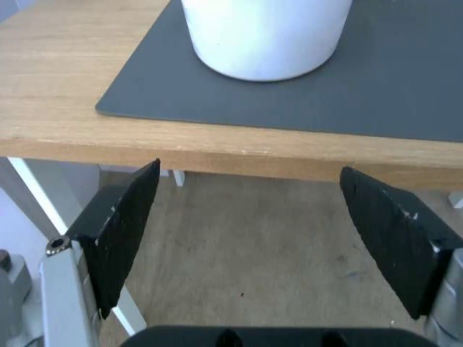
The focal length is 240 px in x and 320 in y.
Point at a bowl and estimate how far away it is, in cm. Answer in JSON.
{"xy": [265, 39], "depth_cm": 21.8}
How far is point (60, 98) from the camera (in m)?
0.264
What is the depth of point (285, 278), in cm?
91.0
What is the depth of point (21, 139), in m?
0.233
